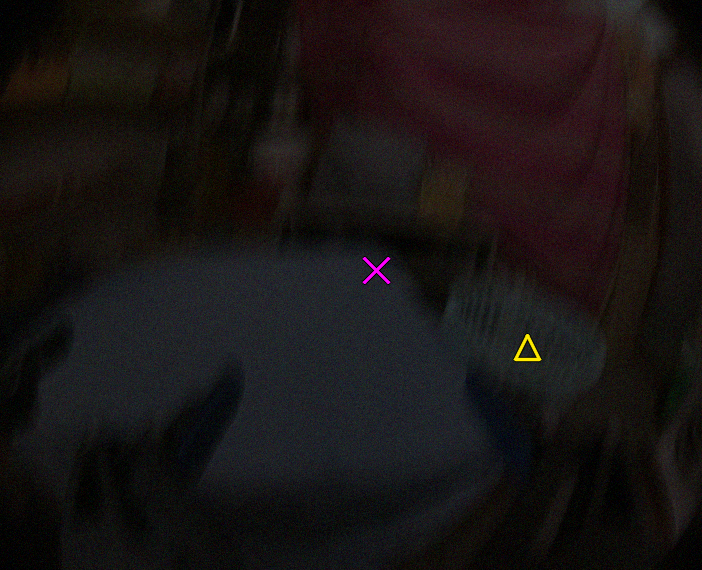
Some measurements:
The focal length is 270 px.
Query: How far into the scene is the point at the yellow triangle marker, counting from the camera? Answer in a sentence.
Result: Seen from the camera, the point at the yellow triangle marker lies at a depth of 15.6 in.
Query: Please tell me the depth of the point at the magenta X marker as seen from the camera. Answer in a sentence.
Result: Along the camera's viewing axis, the point at the magenta X marker is 20.3 in out.
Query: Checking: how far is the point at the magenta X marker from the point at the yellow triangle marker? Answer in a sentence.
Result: Measured point to point, the point at the magenta X marker and the point at the yellow triangle marker are 12.6 in apart.
